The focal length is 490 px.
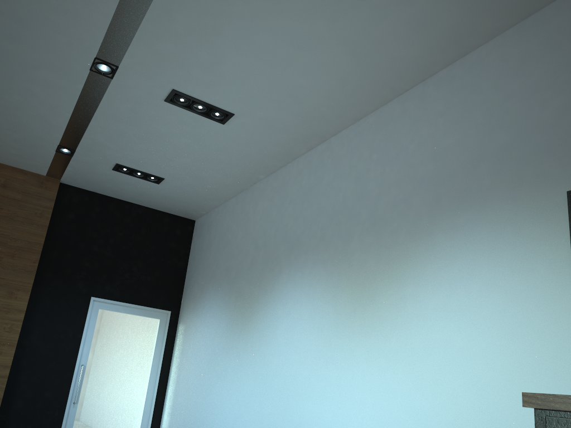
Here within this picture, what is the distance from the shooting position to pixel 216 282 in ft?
22.3

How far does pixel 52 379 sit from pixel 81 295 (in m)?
1.18

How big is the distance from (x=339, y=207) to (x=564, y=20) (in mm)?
2288

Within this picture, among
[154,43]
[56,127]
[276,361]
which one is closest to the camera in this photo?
[154,43]

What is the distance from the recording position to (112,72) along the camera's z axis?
4464 millimetres

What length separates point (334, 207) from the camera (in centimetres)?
476

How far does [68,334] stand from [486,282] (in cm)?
578

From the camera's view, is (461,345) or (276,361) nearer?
(461,345)

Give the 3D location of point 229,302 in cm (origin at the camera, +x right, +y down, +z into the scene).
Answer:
(-71, 83, 628)

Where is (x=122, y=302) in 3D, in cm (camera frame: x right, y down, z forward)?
(-241, 98, 731)

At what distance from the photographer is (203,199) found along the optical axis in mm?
7240

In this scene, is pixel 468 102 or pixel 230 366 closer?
pixel 468 102

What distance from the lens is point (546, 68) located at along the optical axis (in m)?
3.11

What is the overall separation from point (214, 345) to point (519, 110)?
4540 mm

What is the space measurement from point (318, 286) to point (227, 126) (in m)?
1.93

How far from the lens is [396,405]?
347 centimetres

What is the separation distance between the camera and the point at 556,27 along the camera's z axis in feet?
10.2

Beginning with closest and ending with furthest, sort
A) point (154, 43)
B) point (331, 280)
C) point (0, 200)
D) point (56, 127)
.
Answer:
point (154, 43)
point (331, 280)
point (56, 127)
point (0, 200)

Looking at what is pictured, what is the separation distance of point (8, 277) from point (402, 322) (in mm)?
5359

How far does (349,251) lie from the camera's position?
4.38m

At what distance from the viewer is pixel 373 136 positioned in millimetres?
4506

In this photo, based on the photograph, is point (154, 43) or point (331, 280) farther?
point (331, 280)

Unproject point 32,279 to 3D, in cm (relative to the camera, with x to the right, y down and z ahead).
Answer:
(-342, 58, 666)
